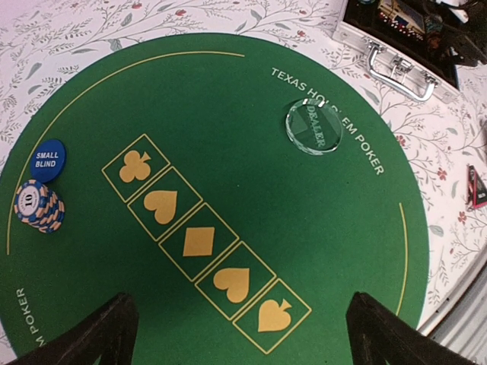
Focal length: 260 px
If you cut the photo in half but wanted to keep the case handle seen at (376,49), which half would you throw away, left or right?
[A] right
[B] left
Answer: [B] left
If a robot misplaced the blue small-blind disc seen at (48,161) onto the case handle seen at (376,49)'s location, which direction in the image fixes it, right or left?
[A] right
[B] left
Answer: [B] left
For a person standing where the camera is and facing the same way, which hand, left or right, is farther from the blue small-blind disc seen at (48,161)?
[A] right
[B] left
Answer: [A] right
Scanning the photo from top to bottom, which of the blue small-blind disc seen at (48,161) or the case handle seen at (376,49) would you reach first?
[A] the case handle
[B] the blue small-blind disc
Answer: [A] the case handle
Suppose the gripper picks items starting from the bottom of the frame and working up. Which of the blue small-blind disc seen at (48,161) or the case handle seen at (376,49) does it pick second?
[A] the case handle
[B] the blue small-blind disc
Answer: [A] the case handle
